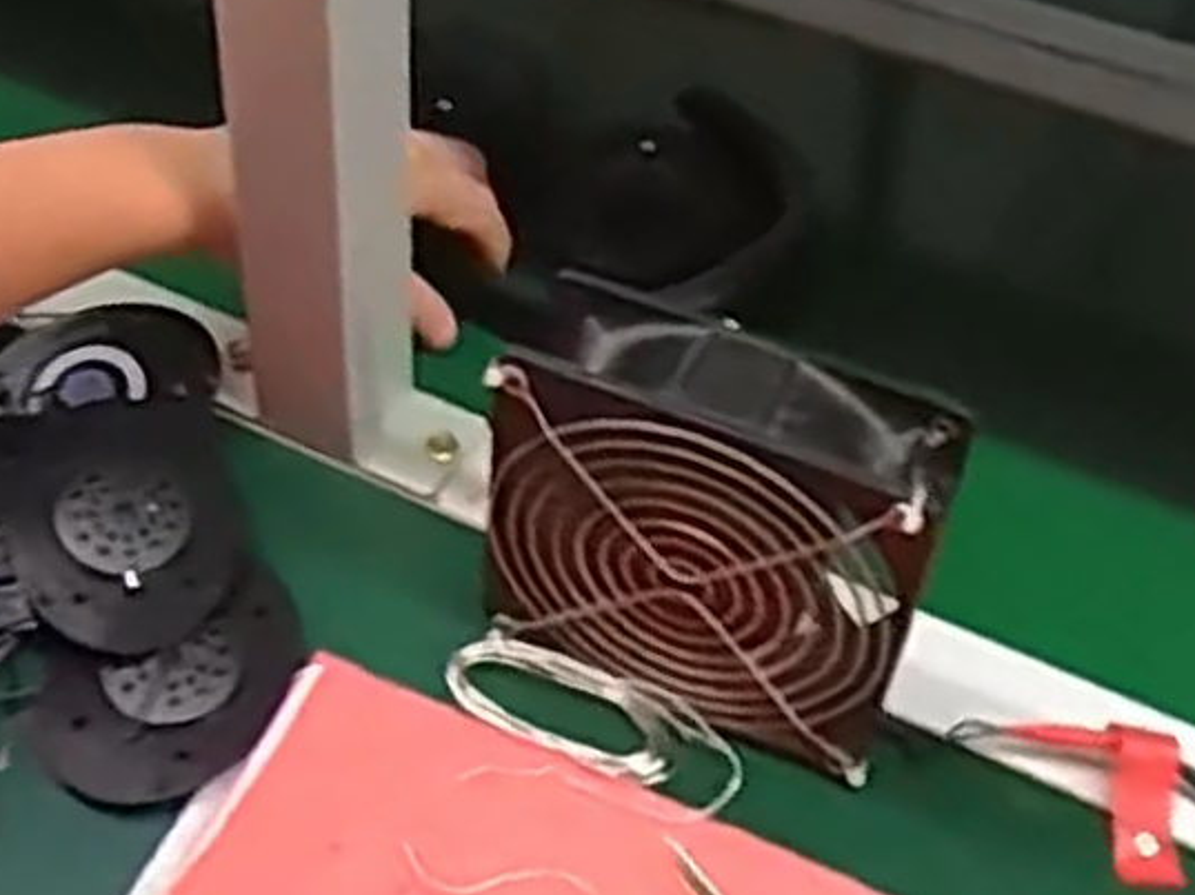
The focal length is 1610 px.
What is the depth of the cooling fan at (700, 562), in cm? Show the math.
Opposite edges: (486, 379), (939, 543)
Physical size ≈ 13.5 cm
Size in pixels = √((939 − 486)² + (543 − 379)²) = 482 px
Depth = focal length × physical size ÷ size in pixels = 1610 × 13.5 ÷ 482 = 45.1 cm
